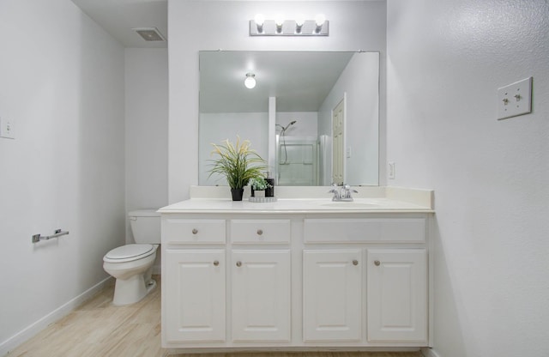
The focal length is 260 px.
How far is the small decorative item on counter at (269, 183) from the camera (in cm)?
180.8
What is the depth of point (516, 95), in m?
0.897
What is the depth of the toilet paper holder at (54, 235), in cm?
173.2
